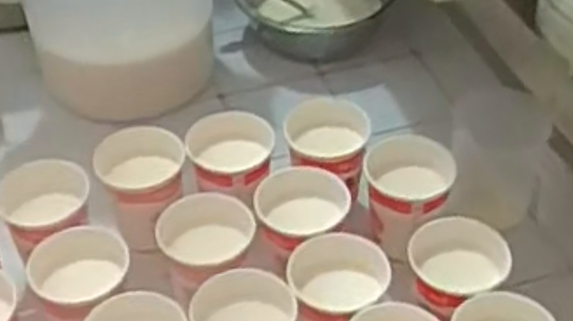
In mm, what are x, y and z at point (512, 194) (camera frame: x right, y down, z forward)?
(181, 27, 804)

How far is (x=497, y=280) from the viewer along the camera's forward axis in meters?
0.678

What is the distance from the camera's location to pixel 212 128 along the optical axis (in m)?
0.793

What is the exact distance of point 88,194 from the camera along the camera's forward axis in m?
0.752

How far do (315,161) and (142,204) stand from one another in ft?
0.447

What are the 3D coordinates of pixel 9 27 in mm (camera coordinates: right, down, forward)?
(-281, -135, 1012)

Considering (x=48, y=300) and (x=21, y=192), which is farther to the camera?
(x=21, y=192)

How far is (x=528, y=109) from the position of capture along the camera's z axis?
771 millimetres

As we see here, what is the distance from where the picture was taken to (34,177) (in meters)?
0.764

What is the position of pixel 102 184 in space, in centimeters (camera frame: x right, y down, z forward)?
(-13.8, 1.8, 75.0)

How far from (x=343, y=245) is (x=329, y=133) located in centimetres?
12.6

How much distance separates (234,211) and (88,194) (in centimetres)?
11.7

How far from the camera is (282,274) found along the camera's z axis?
0.703m

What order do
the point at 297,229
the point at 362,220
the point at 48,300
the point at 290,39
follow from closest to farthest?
the point at 48,300
the point at 297,229
the point at 362,220
the point at 290,39

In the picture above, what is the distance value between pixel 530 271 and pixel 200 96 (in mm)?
338

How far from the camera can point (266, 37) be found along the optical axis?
1.005 m

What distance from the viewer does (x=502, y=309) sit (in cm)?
65.4

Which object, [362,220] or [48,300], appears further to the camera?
[362,220]

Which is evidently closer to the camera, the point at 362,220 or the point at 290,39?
the point at 362,220

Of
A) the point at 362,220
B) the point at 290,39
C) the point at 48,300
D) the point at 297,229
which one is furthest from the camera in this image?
the point at 290,39

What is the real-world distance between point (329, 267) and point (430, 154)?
0.128 meters

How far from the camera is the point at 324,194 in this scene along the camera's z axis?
0.743 metres

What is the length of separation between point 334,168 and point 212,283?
14.9cm
